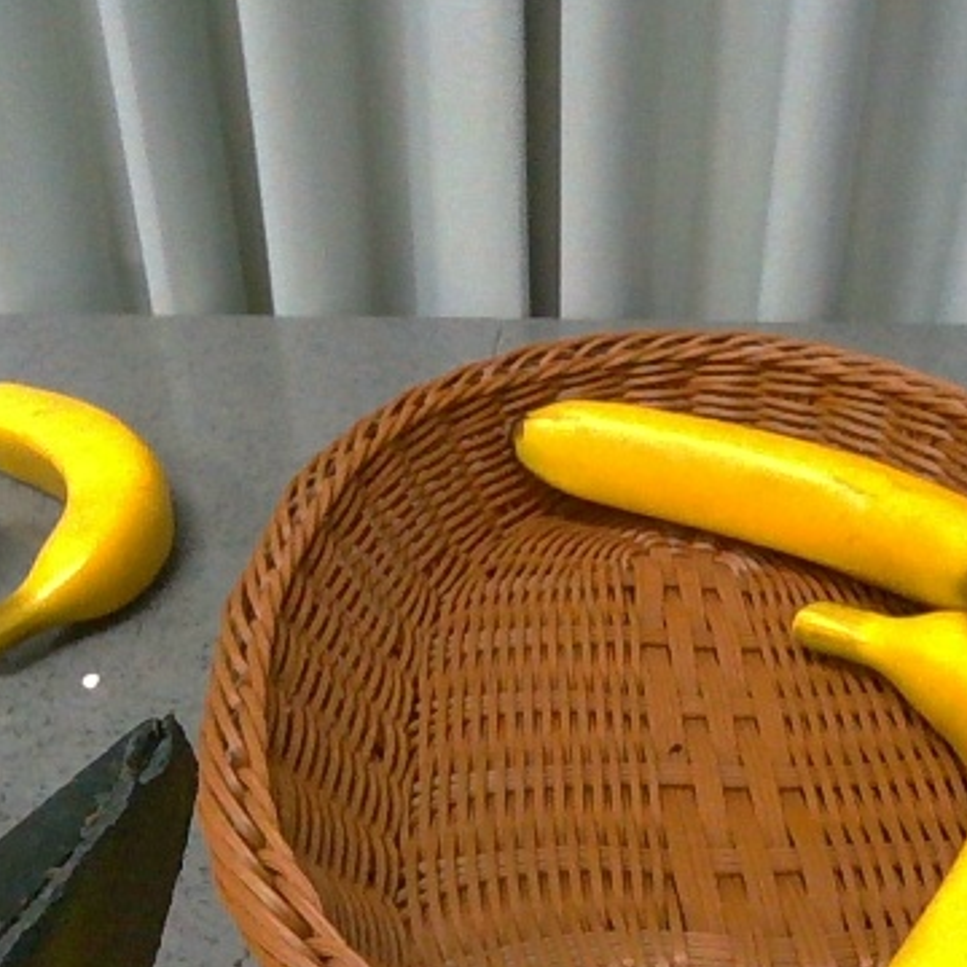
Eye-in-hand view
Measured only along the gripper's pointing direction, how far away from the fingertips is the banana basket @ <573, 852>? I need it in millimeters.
I'd say 117 mm.

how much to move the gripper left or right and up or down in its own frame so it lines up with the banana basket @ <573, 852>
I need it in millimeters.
It's 9 mm right and 148 mm down.

